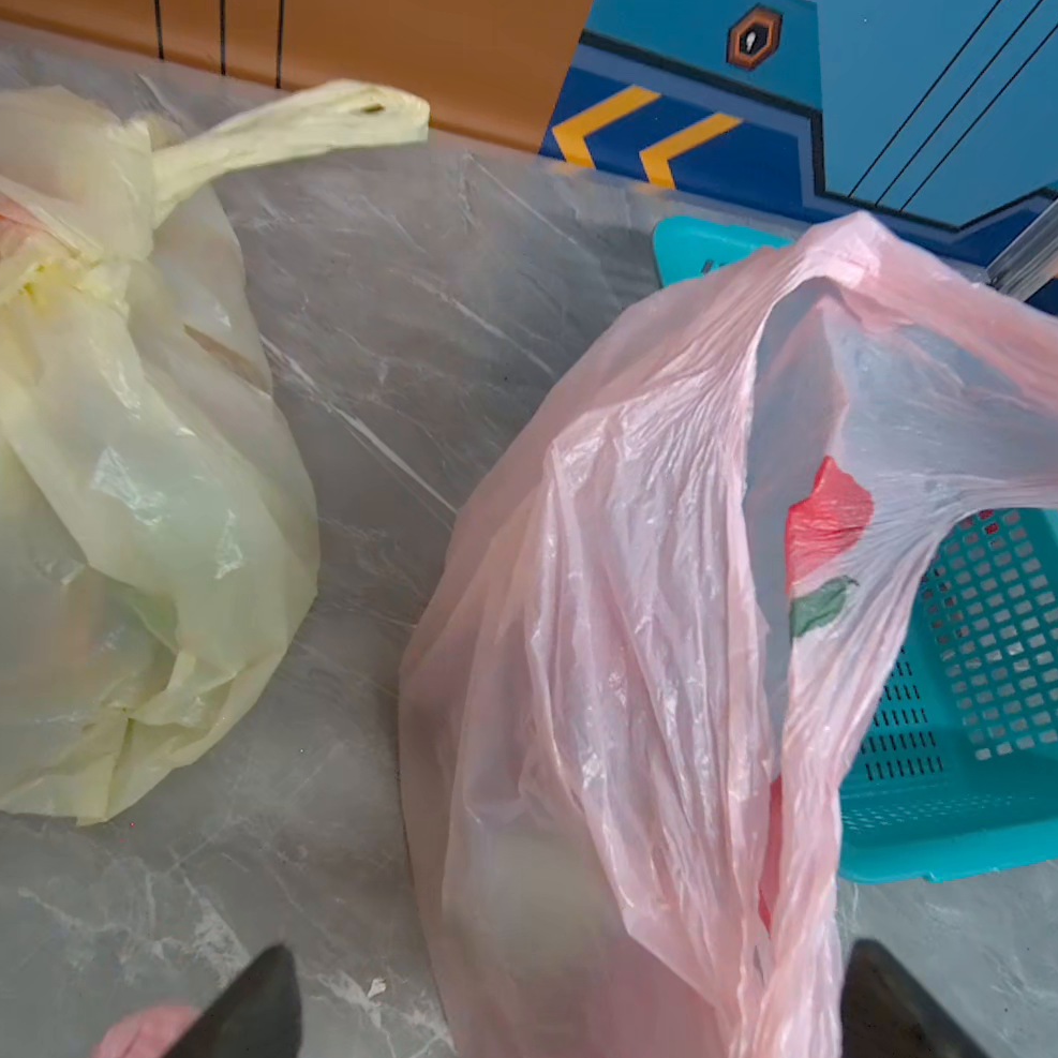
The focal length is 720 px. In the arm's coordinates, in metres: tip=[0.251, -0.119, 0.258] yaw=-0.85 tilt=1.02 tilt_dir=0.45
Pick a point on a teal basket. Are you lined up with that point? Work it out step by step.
Teal basket: pixel (1011, 765)
Spot straight below the gripper: (343, 988)
Gap right in the picture ≈ 0.383 m
Gap up in the picture ≈ 0.113 m
Picture right, in the arm's axes = (cos(yaw), sin(yaw)) = (cos(-0.85), sin(-0.85)) = (0.660, -0.751)
Picture up, in the arm's axes = (-sin(yaw), cos(yaw)) = (0.751, 0.660)
Move = gap right * picture right + gap up * picture up = 0.383 * (0.660, -0.751) + 0.113 * (0.751, 0.660) = (0.338, -0.213) m
New position = tip + move = (0.251, -0.119) + (0.338, -0.213) = (0.589, -0.332) m
Length of the move = sqrt(0.338^2 + (-0.213)^2) = 0.400 m
Lined up (within 0.02 m)? 0.400 >= 0.02, so no
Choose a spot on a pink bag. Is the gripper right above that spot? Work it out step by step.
Pink bag: pixel (718, 507)
Spot straight below the gripper: (343, 988)
Gap right in the picture ≈ 0.050 m
Gap up in the picture ≈ 0.100 m
Picture right, in the arm's axes = (cos(yaw), sin(yaw)) = (cos(-0.85), sin(-0.85)) = (0.660, -0.751)
Picture up, in the arm's axes = (-sin(yaw), cos(yaw)) = (0.751, 0.660)
Move = gap right * picture right + gap up * picture up = 0.050 * (0.660, -0.751) + 0.100 * (0.751, 0.660) = (0.108, 0.028) m
New position = tip + move = (0.251, -0.119) + (0.108, 0.028) = (0.359, -0.091) m
Length of the move = sqrt(0.108^2 + 0.028^2) = 0.112 m
Lined up (within 0.02 m)? 0.112 >= 0.02, so no
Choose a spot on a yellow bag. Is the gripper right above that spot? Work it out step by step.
Yellow bag: pixel (54, 600)
Spot straight below the gripper: (343, 988)
Gap right in the picture ≈ -0.115 m
Gap up in the picture ≈ 0.101 m
Picture right, in the arm's axes = (cos(yaw), sin(yaw)) = (cos(-0.85), sin(-0.85)) = (0.660, -0.751)
Picture up, in the arm's axes = (-sin(yaw), cos(yaw)) = (0.751, 0.660)
Move = gap right * picture right + gap up * picture up = -0.115 * (0.660, -0.751) + 0.101 * (0.751, 0.660) = (0.000, 0.153) m
New position = tip + move = (0.251, -0.119) + (0.000, 0.153) = (0.251, 0.034) m
Length of the move = sqrt(0.000^2 + 0.153^2) = 0.153 m
Lined up (within 0.02 m)? 0.153 >= 0.02, so no
